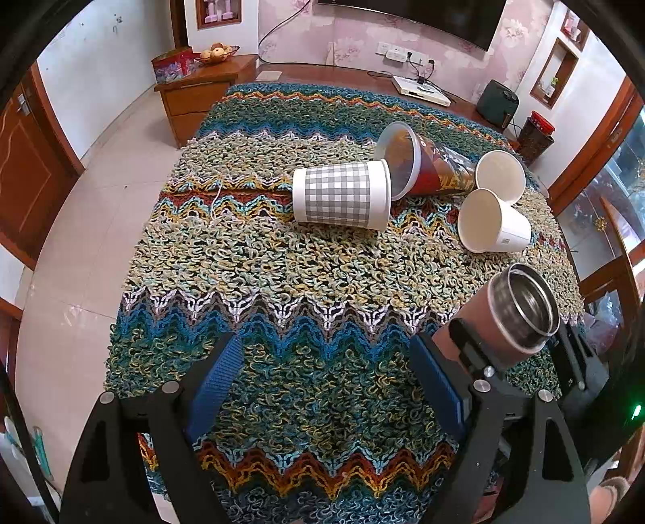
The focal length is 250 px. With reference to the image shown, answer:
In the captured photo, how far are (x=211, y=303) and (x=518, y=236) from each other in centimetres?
33.0

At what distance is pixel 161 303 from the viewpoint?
0.20 metres

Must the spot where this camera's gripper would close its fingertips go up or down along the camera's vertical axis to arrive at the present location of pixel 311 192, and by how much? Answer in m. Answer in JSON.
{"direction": "up", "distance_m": 0.100}

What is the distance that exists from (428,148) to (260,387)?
0.27 meters

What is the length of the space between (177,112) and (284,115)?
1.14 metres

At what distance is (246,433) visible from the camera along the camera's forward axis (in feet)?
0.53

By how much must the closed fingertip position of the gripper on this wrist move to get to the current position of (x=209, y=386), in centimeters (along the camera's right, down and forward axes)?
(-4.2, 0.9, -5.3)

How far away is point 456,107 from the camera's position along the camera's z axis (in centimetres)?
113.1

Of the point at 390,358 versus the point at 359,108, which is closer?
the point at 390,358

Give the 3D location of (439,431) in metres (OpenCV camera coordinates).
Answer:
(0.104, 0.147, 0.171)

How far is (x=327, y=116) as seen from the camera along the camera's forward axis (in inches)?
13.70

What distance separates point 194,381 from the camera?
0.244 ft

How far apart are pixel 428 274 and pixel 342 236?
0.10 metres

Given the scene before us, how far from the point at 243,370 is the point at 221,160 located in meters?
0.25

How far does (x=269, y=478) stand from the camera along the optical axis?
14.4 centimetres

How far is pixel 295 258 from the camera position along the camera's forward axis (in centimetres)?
23.1

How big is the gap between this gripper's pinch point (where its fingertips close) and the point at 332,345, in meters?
0.08

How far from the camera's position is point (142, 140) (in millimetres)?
1245

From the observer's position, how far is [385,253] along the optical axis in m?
0.24

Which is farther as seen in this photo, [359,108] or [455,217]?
[359,108]

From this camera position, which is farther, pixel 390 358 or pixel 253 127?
pixel 253 127

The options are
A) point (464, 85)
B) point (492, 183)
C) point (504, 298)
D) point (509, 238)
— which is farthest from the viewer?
point (464, 85)

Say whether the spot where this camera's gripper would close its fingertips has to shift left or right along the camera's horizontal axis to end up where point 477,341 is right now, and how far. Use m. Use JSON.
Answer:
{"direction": "right", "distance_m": 0.094}

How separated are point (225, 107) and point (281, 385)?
1.420ft

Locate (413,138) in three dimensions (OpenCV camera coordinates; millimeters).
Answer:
(87, -127, 205)

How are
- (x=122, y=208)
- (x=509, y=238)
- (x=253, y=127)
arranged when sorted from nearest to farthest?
1. (x=509, y=238)
2. (x=253, y=127)
3. (x=122, y=208)

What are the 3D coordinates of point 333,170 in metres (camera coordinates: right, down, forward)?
(0.008, -0.087, 0.207)
